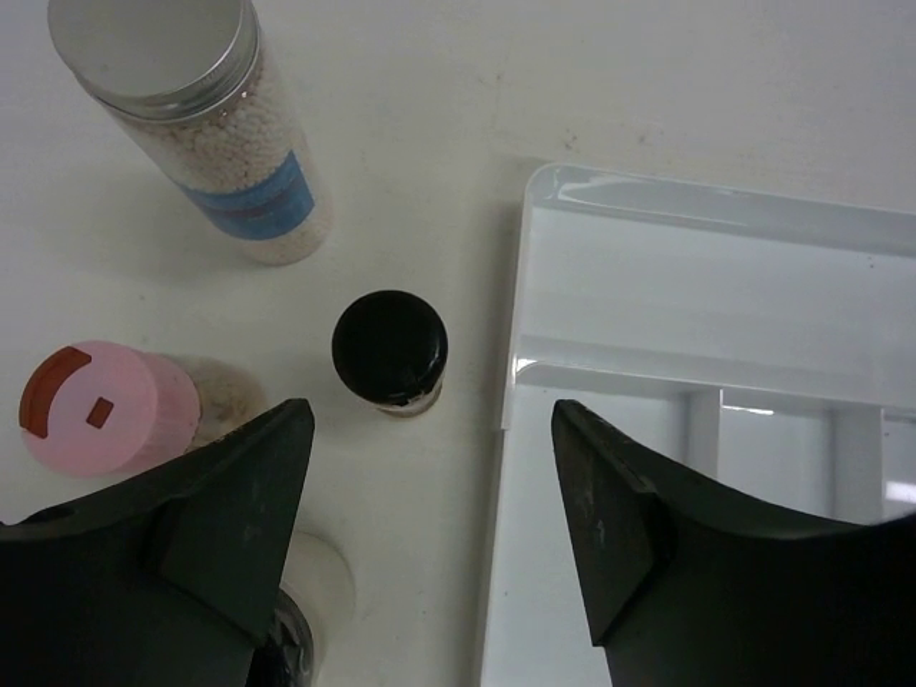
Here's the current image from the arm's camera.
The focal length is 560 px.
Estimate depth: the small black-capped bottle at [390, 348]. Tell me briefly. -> Looks like 19.2 cm.
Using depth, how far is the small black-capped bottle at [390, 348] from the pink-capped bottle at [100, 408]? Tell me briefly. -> approx 9.8 cm
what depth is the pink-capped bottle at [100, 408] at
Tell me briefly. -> It's roughly 18.4 cm from the lens.
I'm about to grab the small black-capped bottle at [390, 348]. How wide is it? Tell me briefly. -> That'd be about 4.0 cm.
